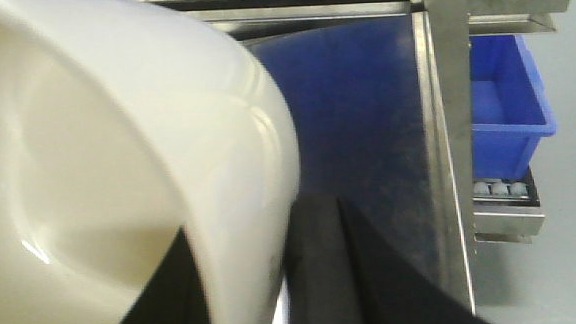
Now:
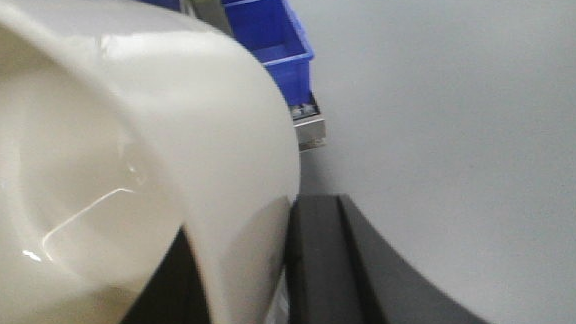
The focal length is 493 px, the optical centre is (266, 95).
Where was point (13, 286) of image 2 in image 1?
[118, 246]
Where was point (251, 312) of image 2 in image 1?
on the gripper
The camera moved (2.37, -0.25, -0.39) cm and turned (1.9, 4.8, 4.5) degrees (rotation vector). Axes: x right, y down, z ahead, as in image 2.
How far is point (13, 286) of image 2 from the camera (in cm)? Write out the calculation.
Same point in image 1: (118, 246)
Lens distortion: small
Without the rotation = (118, 246) rotated by (-1.9, -4.8, -4.5) degrees = (83, 282)
Shift in x = 83 - 13 = 70 px
Pixels from centre = 83 - 266 = -183 px
Depth = (focal length × move right - pixels from centre × move ahead) / shift = (493 × 2.37 - (-183) × (-0.39)) / 70 = (1168.41 - 71.37) / 70 = 1097.04 / 70 = 15.7 cm
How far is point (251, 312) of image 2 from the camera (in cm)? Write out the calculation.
Same point in image 1: it moves with the camera, so can't triangulate
Depth ≈ 9.1 cm
